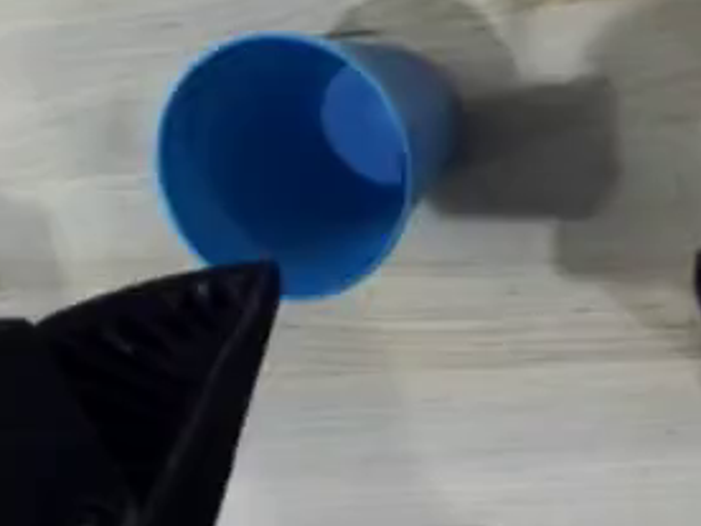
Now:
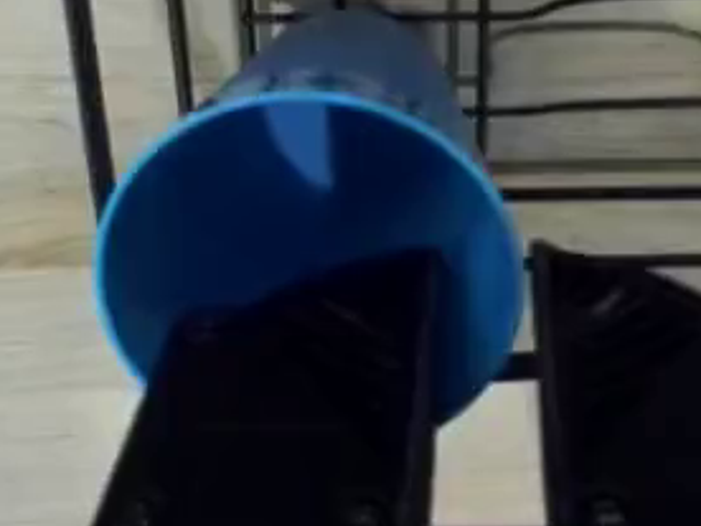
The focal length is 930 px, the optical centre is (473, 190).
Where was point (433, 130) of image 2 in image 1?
moved
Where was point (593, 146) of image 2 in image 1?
out of view
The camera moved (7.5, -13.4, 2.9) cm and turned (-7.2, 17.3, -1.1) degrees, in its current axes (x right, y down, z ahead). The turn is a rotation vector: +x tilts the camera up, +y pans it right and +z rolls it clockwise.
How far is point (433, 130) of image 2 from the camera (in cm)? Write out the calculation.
In image 1: it moved, so can't triangulate
Depth ≈ 17.7 cm
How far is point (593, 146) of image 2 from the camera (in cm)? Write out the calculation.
In image 1: out of view, so can't triangulate
Depth ≈ 29.2 cm
